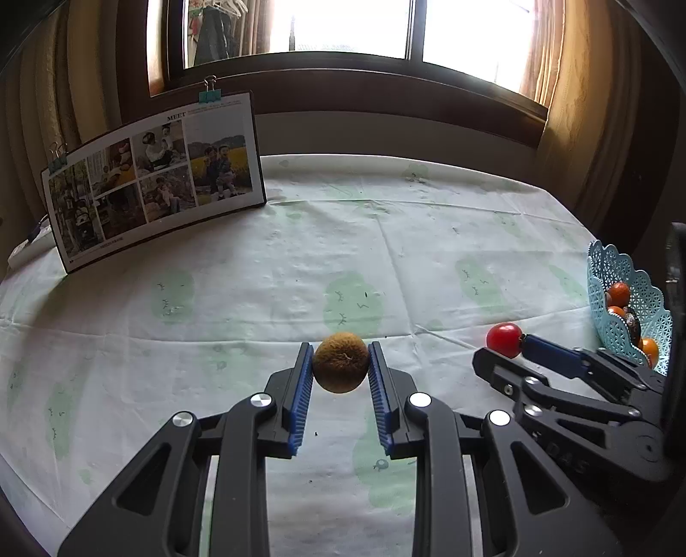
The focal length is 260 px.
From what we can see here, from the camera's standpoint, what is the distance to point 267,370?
15.8 centimetres

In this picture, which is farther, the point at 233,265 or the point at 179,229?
the point at 179,229

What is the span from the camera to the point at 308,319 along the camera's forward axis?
0.617 ft

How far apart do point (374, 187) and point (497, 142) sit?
1.965 feet

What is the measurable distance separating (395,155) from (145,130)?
0.60m

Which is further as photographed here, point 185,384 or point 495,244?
point 495,244

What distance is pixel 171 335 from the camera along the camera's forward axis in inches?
6.62

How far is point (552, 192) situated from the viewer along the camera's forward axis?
2.076 feet

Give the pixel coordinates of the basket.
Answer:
(600, 274)

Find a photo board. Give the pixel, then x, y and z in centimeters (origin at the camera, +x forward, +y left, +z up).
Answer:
(150, 180), at (22.3, 21.2, 11.6)

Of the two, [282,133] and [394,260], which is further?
[282,133]

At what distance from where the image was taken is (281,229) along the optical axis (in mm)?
264

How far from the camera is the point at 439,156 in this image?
2.117 feet

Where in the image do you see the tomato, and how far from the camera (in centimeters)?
(505, 339), 15.5 centimeters

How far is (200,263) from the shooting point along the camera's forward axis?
22.4cm

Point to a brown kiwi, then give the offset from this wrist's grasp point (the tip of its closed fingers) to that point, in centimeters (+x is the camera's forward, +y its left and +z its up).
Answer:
(340, 362), offset (-2.3, 0.0, 0.2)

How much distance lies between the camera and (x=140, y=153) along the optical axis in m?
0.20

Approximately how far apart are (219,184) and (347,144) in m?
0.45

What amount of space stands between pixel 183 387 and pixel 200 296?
0.08m

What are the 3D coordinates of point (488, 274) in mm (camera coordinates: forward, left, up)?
(232, -147, 8)

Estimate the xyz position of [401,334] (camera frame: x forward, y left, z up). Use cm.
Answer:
(18.2, -4.3, -3.7)
